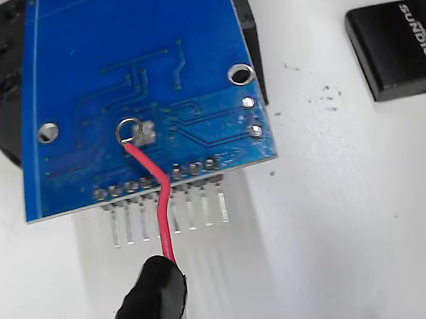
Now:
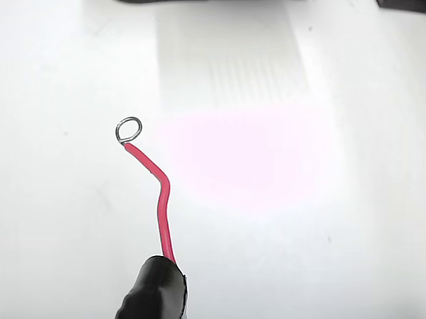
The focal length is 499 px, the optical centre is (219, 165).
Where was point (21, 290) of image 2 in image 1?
out of view
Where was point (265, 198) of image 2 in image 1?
out of view
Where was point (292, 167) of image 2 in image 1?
out of view
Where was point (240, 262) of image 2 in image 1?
out of view
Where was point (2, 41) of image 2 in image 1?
out of view
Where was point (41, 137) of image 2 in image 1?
out of view
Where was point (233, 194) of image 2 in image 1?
out of view
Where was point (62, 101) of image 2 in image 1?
out of view
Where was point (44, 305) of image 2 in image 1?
out of view
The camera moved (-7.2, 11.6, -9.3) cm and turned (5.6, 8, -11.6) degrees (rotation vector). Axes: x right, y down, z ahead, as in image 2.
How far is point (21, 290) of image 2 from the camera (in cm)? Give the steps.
Same point in image 1: out of view, so can't triangulate
Depth by eye: about 23.4 cm
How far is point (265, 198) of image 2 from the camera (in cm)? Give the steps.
Same point in image 1: out of view, so can't triangulate
Depth by eye: about 26.6 cm
